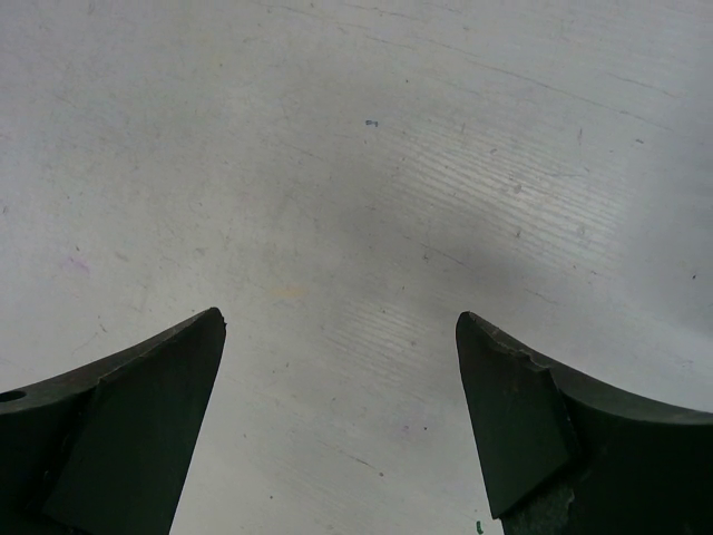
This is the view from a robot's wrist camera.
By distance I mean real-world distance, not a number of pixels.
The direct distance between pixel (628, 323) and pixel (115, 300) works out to 0.308 m.
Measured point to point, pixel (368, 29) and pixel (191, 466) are 0.293 m apart.
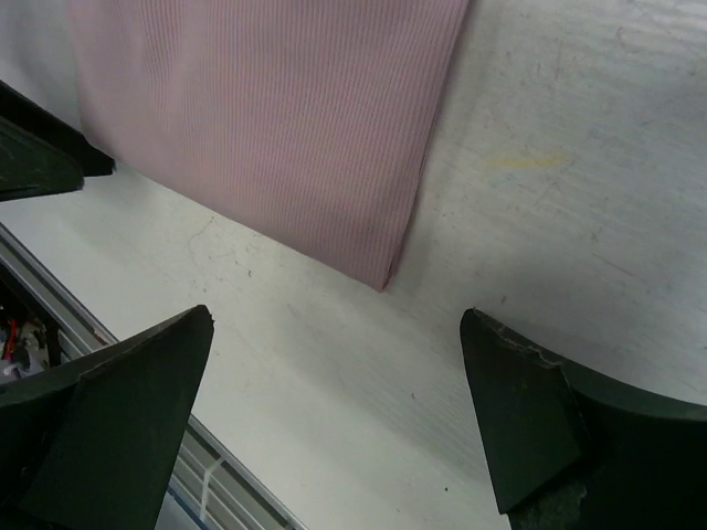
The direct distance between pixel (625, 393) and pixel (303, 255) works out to 0.133 m.
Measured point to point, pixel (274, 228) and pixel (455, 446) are 0.118 m apart.
